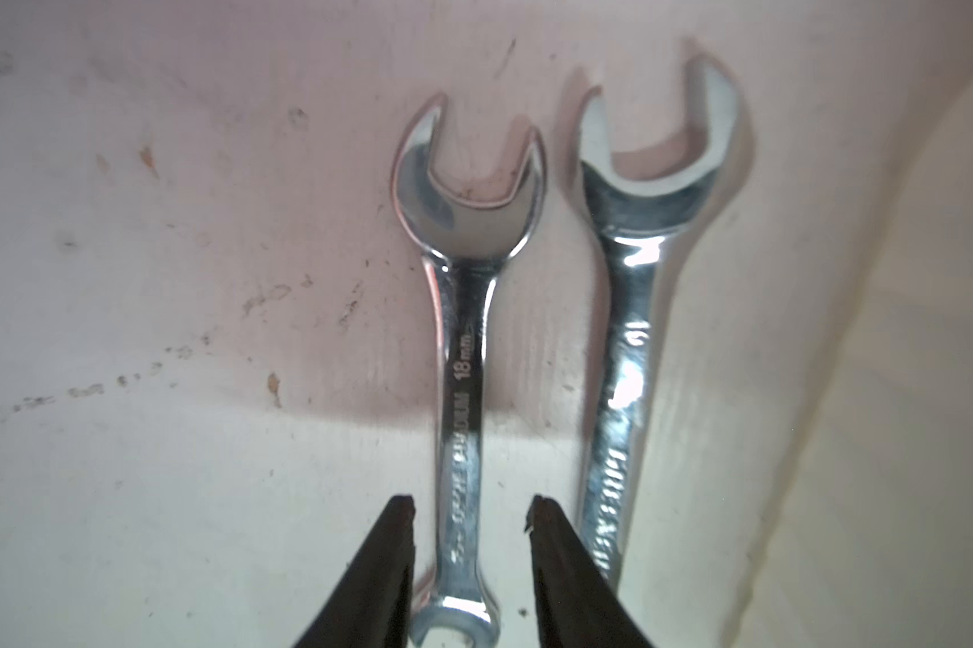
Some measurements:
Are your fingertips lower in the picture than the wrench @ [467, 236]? Yes.
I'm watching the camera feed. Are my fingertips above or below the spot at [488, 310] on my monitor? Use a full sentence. In the picture, the fingertips are below the spot at [488, 310].
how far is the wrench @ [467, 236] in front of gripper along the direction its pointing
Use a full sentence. Ignoring sideways offset, the wrench @ [467, 236] is ahead of the fingertips along the gripper's axis by 2.9 centimeters.
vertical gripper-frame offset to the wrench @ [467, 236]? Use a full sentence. Aligning the fingers with the wrench @ [467, 236], as seen in the wrist camera, takes a vertical move of 5.9 centimeters up.
